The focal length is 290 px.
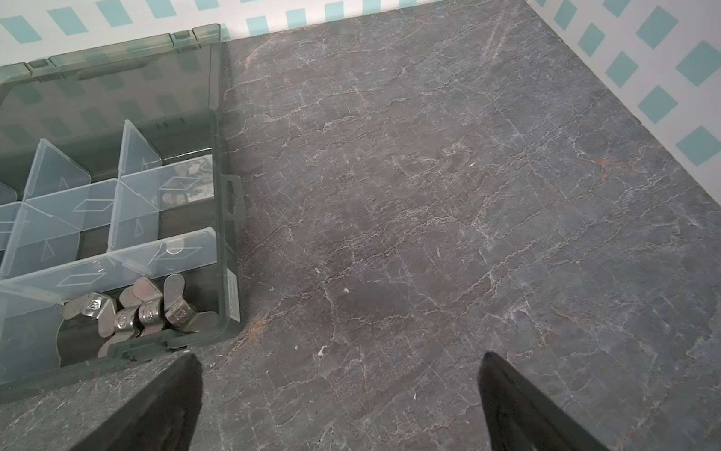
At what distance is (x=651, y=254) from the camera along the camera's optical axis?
0.263m

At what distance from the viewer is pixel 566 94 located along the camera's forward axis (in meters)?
0.342

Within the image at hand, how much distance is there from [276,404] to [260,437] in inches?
0.81

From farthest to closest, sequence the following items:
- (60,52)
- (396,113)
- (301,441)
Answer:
1. (60,52)
2. (396,113)
3. (301,441)

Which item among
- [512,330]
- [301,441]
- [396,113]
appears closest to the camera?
[301,441]

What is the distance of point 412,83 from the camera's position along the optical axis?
0.349m

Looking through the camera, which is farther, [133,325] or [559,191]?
[559,191]

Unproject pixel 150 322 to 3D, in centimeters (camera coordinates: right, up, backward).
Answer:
(-16.0, -6.9, -21.2)

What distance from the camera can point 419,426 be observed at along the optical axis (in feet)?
0.677

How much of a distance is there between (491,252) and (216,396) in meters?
0.243

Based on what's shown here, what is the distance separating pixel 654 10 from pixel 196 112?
501mm

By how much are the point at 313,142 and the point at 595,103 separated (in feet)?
1.047

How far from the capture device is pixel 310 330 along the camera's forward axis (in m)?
0.229

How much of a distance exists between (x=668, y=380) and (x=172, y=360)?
0.360 meters

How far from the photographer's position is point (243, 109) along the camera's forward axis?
326 mm

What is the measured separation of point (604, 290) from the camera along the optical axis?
0.249 meters

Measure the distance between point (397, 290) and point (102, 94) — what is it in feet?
1.390

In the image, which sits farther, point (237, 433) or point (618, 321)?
point (618, 321)

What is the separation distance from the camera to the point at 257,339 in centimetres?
22.5

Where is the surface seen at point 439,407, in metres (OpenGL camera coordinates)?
(0.054, -0.118, -0.211)

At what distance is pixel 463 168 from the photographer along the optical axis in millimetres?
297

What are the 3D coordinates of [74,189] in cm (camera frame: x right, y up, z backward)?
(-22.8, 2.7, -21.0)

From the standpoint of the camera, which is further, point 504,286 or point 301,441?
point 504,286
